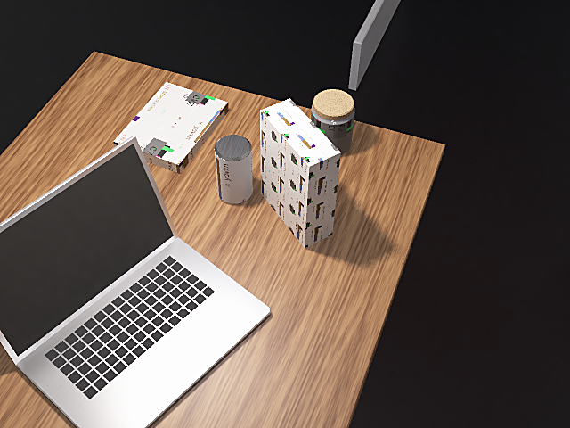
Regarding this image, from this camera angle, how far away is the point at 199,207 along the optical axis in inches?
54.04

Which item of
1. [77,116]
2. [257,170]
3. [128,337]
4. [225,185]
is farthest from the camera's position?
[77,116]

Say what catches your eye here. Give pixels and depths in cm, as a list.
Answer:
- can (233, 168): 130.2 cm
- box (175, 126): 147.6 cm
- laptop (114, 298): 122.5 cm

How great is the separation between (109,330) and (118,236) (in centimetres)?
15.3

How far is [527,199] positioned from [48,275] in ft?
6.21

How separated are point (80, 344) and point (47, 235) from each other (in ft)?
0.59

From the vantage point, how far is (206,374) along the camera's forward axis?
1.15 meters

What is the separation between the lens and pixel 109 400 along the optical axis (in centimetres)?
110.6

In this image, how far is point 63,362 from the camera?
114.5 centimetres

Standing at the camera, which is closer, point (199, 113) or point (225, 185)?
point (225, 185)

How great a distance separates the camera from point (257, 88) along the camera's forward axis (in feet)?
9.68

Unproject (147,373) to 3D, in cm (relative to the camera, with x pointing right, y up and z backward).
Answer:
(-21.1, -24.4, -113.6)

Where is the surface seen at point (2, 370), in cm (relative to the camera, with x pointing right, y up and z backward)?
(-43.9, -24.3, -114.9)

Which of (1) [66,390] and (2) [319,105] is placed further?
(2) [319,105]

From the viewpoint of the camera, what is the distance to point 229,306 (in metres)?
1.22

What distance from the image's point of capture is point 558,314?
2280 millimetres

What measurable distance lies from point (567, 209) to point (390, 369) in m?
0.92

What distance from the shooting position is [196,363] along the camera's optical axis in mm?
1149
